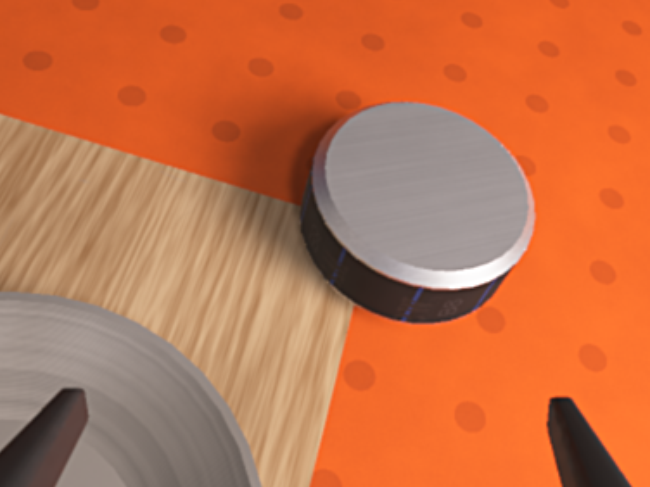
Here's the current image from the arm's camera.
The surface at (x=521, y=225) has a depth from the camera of 30.3 cm.
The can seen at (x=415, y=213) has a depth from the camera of 29.7 cm.
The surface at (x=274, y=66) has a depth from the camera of 37.2 cm.
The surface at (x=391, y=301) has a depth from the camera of 29.7 cm.
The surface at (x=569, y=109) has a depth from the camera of 39.4 cm.
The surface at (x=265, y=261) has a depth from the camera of 31.6 cm.
